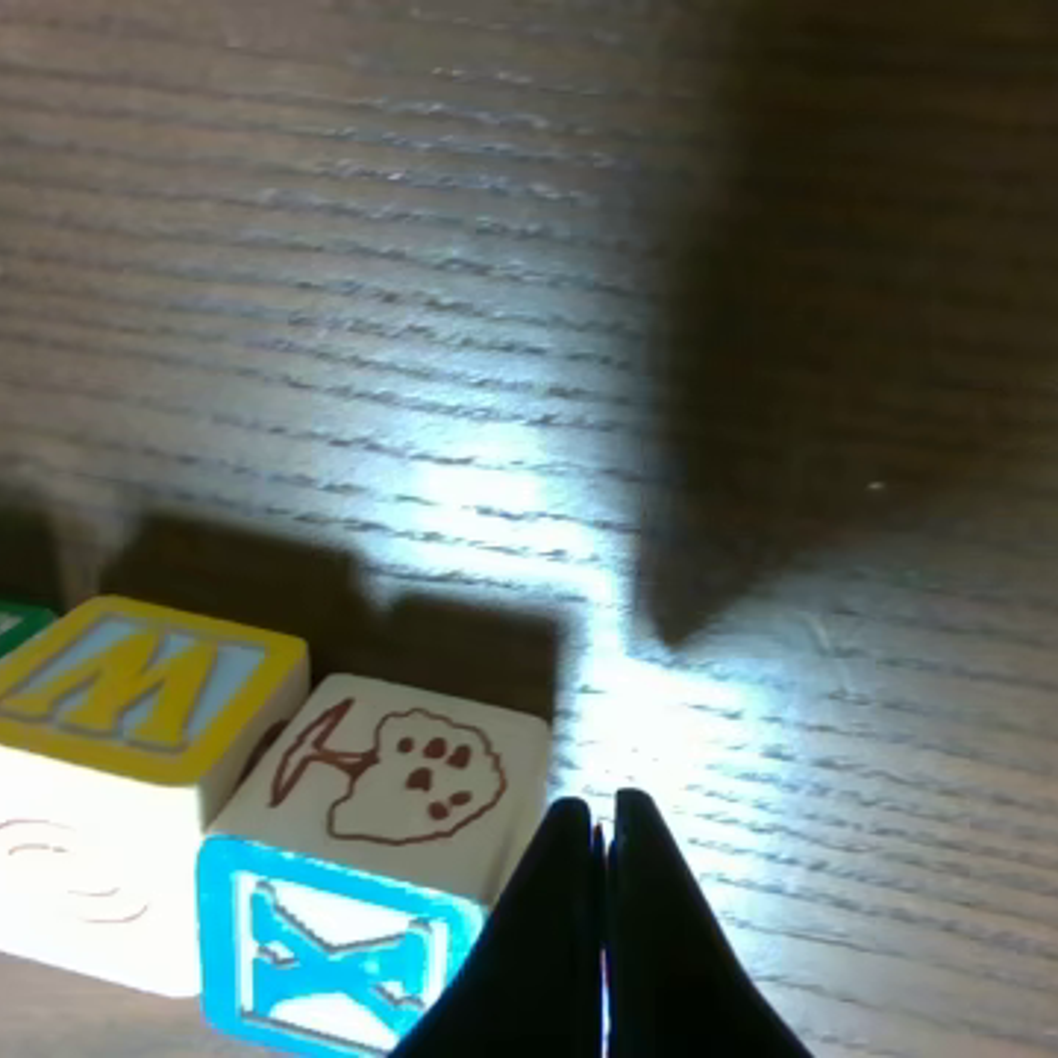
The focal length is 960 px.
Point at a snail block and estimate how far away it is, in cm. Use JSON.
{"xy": [95, 745], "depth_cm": 9.7}
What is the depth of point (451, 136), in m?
0.092
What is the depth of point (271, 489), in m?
0.111
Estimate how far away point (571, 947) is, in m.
0.066
